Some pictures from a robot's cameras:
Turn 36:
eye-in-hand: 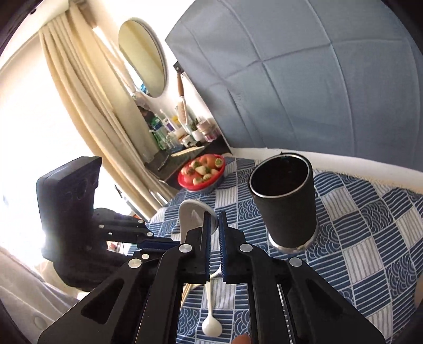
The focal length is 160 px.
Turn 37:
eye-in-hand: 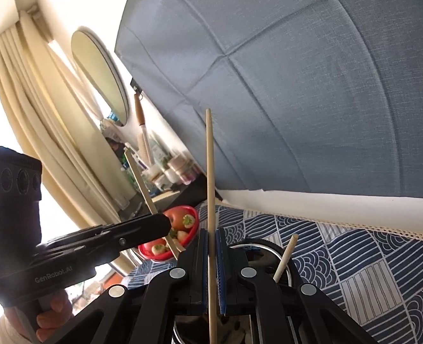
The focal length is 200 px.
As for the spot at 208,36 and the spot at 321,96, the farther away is the spot at 208,36.
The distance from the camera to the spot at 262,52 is 24.1 centimetres.
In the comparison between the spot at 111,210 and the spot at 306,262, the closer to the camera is the spot at 306,262.
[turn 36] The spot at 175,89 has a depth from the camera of 76.2 centimetres.
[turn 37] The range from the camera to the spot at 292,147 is 33.2 centimetres.
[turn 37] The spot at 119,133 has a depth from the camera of 115.5 centimetres.
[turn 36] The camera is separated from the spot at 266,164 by 27.6 centimetres.
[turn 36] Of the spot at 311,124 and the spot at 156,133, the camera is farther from the spot at 156,133.
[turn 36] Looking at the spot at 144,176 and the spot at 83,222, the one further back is the spot at 144,176.
